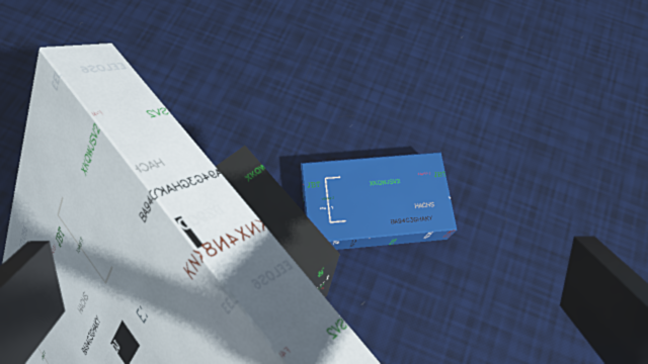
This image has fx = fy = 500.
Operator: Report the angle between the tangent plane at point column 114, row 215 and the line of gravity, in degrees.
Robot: 36
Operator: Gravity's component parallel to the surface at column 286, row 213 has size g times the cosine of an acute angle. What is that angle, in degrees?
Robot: 90
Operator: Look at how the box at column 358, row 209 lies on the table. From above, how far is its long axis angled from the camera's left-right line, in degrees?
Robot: 6
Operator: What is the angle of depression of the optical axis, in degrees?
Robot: 69
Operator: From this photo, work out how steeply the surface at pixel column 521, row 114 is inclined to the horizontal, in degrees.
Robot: 0
